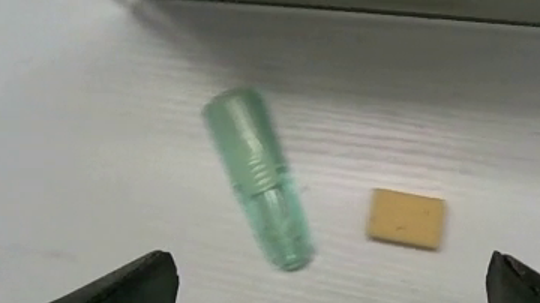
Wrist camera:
1. Before the grasp: does the small yellow block near (404, 218) fit within a 5 cm grip aperture? Format: JSON
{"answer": true}
2. Measure the small yellow block near (404, 218) for me, longest side. Use cm. Round it. Format: JSON
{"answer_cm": 3}
3. Tell me the distance from the camera to the small yellow block near (404, 218). Use cm. Round it. Format: JSON
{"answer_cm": 26}
